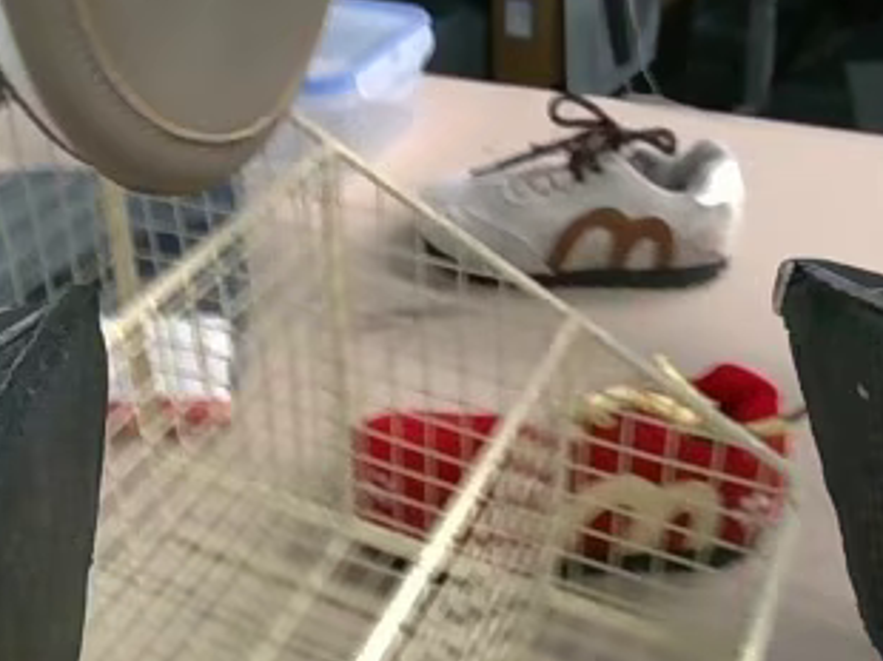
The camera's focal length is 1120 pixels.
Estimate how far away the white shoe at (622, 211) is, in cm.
54.0
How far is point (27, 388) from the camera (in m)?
0.080
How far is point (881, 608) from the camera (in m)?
0.085
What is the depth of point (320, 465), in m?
0.442
